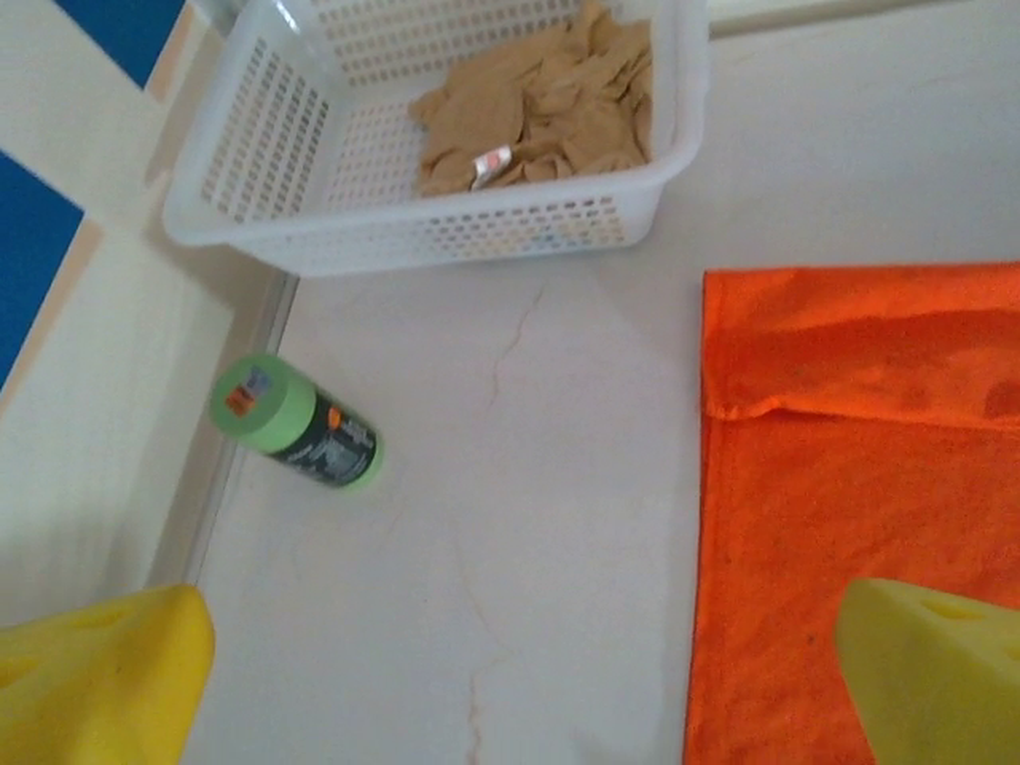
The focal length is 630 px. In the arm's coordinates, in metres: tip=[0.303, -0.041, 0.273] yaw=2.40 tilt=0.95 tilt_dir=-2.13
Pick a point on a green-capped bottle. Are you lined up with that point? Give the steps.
Green-capped bottle: pixel (295, 423)
Where the gripper would land if lowered vertically: (647, 675)
Offset right in the image ≈ -0.164 m
Offset up in the image ≈ 0.121 m
Image right, in the arm's axes = (cos(yaw), sin(yaw)) = (cos(2.40), sin(2.40)) = (-0.737, 0.675)
Image up, in the arm's axes = (-sin(yaw), cos(yaw)) = (-0.675, -0.737)
Move = offset right × image right + offset up × image up = -0.164 × (-0.737, 0.675) + 0.121 × (-0.675, -0.737) = (0.039, -0.200) m
New position = tip + move = (0.303, -0.041) + (0.039, -0.200) = (0.342, -0.241) m
Distance to move = √(0.039² + (-0.200)²) = 0.204 m
Lined up (within 0.02 m)? 0.204 ≥ 0.02, so no
